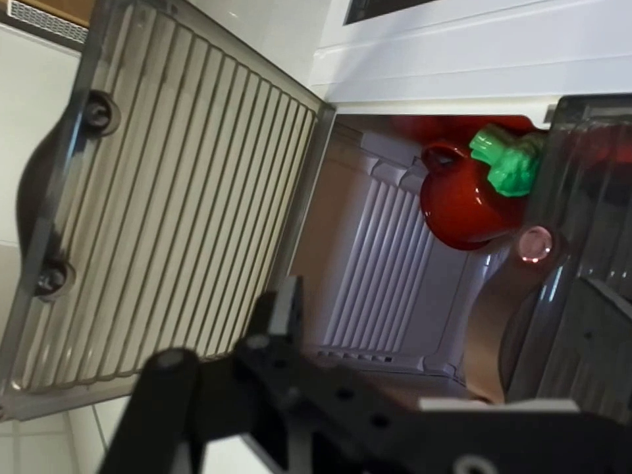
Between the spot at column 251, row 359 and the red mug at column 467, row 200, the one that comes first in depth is the spot at column 251, row 359.
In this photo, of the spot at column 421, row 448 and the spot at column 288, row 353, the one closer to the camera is the spot at column 421, row 448.
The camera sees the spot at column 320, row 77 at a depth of 38 cm.
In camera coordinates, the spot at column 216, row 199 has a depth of 31 cm.
